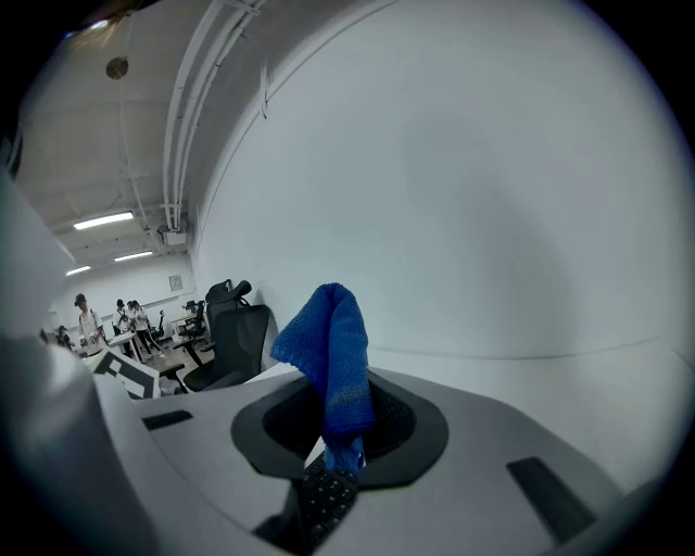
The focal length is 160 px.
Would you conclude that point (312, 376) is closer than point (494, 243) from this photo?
Yes

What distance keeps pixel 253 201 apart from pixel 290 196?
386 millimetres

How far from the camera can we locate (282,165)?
0.616 m

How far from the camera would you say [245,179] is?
0.853 m

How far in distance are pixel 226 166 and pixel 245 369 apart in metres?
1.605

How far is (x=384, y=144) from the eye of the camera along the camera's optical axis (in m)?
0.358

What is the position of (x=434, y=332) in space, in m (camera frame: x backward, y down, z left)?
(-0.389, 0.125, -0.234)

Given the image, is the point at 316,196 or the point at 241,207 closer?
the point at 316,196

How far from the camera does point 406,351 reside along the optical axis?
0.447m

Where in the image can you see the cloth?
(331, 358)

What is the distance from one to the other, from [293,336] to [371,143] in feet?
1.730

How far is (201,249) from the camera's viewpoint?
7.083ft

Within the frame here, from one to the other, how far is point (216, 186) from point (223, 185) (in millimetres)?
261

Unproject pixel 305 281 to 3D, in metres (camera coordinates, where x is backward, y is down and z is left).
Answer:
(-0.668, -0.014, 0.163)

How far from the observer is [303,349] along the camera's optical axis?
0.284 ft

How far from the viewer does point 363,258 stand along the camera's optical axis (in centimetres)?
48.1

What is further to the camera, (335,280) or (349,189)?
(335,280)

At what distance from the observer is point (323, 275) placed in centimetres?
59.6
